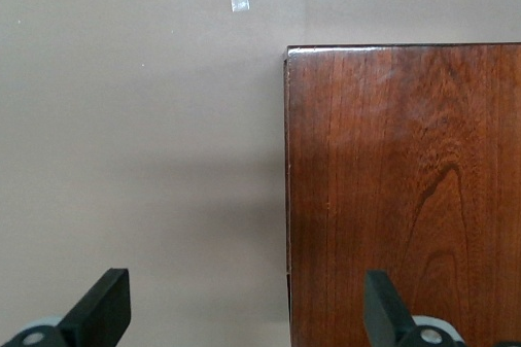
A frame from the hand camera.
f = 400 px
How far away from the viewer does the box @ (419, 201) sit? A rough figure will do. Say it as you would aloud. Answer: thirty-nine centimetres
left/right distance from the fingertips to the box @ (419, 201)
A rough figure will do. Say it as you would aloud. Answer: right fifteen centimetres
